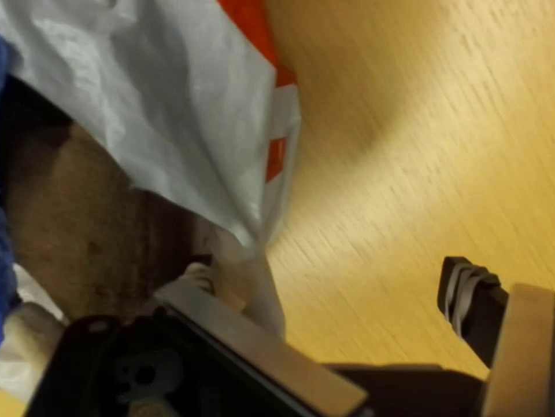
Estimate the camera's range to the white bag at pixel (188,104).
14.2 centimetres
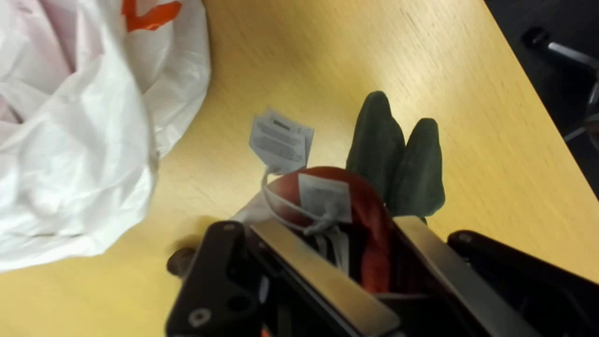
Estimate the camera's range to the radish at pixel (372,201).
12.6 centimetres
